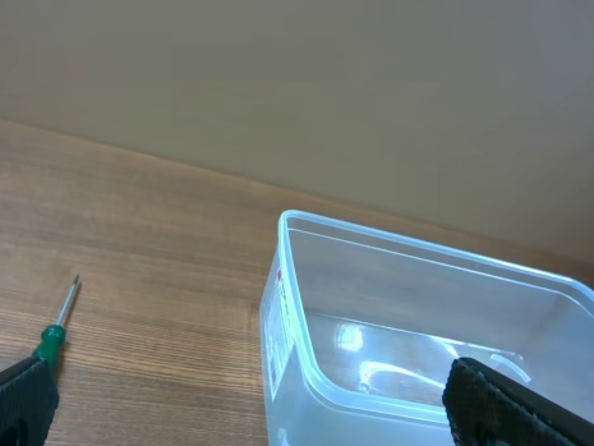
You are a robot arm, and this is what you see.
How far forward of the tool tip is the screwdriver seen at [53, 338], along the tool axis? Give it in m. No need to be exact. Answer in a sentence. Only counting the approach direction, the screwdriver seen at [53, 338] is forward of the fingertip plane by 0.15 meters.
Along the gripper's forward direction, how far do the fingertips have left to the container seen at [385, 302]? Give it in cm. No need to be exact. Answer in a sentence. The approach-axis offset between the TCP and the container seen at [385, 302] is 25 centimeters.
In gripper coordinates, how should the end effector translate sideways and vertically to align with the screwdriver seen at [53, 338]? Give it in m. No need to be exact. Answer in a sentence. The sideways and vertical offset from the gripper's axis to the screwdriver seen at [53, 338] is 0.13 meters left and 0.11 meters down.
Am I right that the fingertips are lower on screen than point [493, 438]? No.
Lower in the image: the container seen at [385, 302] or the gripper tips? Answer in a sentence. The gripper tips are lower in the image.
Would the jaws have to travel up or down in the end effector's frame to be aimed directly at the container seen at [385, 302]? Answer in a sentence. To aim directly at the container seen at [385, 302], the end effector must shift, in its own frame, down.
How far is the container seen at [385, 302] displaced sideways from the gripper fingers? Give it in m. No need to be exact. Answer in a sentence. The left-right offset of the container seen at [385, 302] with respect to the end effector is 0.12 meters right.
